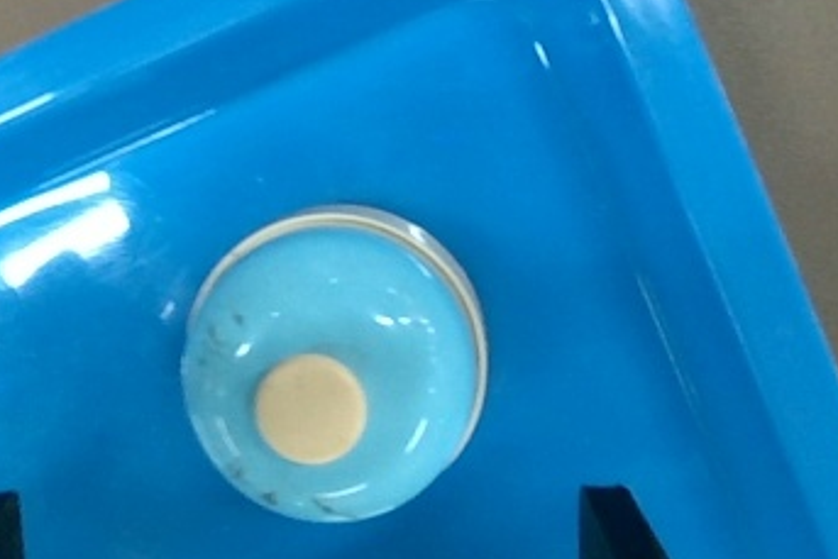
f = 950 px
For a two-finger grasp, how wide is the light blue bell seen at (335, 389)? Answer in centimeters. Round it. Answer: 6
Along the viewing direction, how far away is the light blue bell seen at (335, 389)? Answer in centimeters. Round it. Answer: 17
